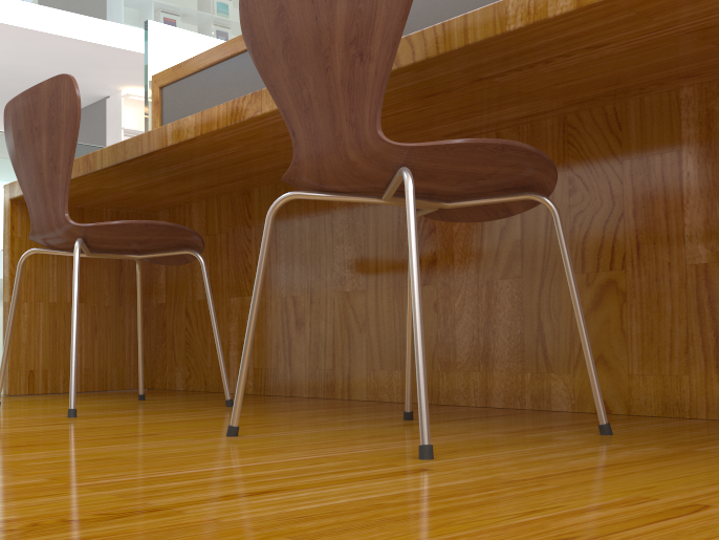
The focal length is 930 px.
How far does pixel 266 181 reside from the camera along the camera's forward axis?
243 centimetres

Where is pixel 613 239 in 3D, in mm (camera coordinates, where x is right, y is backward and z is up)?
(457, -1664, 54)

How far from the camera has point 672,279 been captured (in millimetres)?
1570

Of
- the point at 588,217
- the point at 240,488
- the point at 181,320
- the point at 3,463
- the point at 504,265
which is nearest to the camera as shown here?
the point at 240,488

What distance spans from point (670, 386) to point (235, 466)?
2.79 feet

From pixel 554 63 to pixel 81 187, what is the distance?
148 centimetres

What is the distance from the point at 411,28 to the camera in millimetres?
2159

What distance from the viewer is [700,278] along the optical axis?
153cm

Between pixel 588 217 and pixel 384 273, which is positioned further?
pixel 384 273

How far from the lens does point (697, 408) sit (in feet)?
5.00

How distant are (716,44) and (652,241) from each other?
1.25ft

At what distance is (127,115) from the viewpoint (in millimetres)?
9933

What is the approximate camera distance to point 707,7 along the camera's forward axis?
3.92 feet

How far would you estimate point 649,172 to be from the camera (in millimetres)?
1613

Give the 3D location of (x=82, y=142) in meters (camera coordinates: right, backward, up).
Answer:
(-3.03, -10.28, 1.39)

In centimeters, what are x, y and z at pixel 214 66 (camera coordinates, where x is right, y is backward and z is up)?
(-43, -281, 61)

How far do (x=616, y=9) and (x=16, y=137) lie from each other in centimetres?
139

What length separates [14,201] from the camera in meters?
2.68

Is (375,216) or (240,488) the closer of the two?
(240,488)

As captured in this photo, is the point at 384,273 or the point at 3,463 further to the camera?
the point at 384,273

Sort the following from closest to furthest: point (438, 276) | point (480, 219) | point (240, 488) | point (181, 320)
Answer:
point (240, 488), point (480, 219), point (438, 276), point (181, 320)

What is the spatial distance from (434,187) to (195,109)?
1733 mm

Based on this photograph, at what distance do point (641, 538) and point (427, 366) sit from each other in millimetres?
1390
